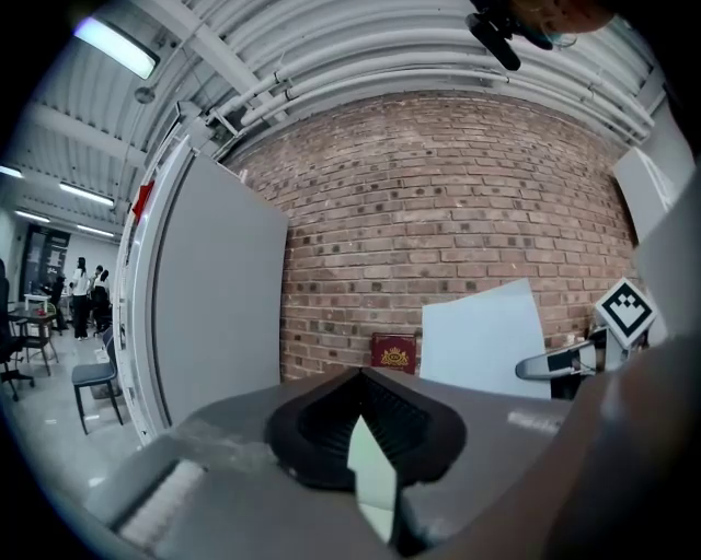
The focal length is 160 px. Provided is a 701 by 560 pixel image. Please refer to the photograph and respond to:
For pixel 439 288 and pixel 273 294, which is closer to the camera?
pixel 439 288

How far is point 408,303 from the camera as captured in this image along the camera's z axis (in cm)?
60.1

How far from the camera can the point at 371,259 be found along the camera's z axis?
66.6 centimetres

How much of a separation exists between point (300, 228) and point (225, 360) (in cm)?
67.1

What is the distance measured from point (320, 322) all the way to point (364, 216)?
508mm

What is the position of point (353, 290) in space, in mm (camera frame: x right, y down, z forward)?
(0, 33, 676)

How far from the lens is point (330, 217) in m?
0.76

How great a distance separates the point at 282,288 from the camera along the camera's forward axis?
31.38 inches

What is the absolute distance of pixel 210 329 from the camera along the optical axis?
1.287ft

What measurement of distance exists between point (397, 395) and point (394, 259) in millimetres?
604

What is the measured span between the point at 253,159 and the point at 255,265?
1.24 metres

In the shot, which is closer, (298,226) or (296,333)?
(296,333)

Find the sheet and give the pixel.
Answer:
[482,333]

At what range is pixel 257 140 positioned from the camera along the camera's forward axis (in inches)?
45.56

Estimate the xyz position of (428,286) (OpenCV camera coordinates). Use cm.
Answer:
(28.2, 1.3, 58.4)

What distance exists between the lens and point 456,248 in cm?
56.4

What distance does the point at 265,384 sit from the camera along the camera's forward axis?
57.4 centimetres

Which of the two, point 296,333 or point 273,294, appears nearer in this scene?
point 273,294
